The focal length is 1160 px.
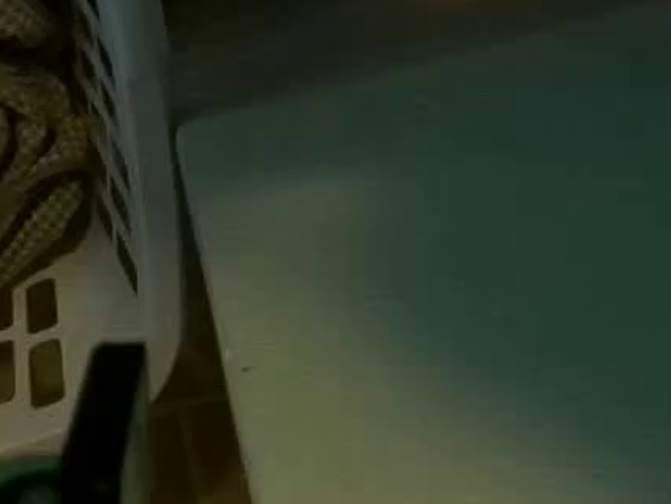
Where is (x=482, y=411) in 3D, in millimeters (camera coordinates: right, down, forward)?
(43, 47, 350)

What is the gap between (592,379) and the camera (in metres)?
0.35

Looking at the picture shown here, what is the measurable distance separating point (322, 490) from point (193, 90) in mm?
359

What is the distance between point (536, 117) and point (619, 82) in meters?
0.05

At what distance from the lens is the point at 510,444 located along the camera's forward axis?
333mm

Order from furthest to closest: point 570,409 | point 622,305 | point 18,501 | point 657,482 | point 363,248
1. point 363,248
2. point 622,305
3. point 570,409
4. point 657,482
5. point 18,501

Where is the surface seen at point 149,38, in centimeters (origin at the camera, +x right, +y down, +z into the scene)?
(-9.6, -10.9, 58.7)

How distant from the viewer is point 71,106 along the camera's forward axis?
73.4 cm

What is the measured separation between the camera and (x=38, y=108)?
2.373 feet

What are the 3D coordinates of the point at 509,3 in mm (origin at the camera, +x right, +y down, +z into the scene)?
(99, -143, 675)

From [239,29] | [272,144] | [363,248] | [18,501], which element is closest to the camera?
[18,501]

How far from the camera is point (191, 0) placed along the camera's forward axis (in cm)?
81.1

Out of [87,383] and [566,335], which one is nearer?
[87,383]

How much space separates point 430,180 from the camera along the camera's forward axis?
19.44 inches

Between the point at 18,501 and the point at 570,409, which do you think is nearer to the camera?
the point at 18,501

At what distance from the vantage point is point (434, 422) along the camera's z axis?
1.148ft

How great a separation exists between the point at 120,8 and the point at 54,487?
487 mm

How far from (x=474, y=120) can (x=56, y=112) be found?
12.16 inches

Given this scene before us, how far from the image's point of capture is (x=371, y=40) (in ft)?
2.18

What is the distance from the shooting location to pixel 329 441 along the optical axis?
351mm

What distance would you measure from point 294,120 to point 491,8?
0.538 feet

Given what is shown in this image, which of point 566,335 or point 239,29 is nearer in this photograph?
point 566,335

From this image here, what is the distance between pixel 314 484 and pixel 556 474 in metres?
0.07
